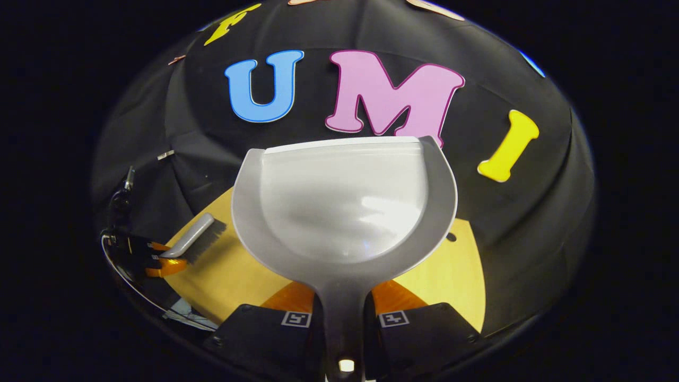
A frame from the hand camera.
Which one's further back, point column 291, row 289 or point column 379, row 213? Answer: point column 379, row 213
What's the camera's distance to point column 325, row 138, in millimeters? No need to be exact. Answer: 499 millimeters
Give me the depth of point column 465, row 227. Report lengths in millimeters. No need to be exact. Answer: 593 millimeters
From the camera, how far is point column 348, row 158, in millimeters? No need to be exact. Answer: 175 millimeters
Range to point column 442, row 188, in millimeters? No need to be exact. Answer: 138 millimeters
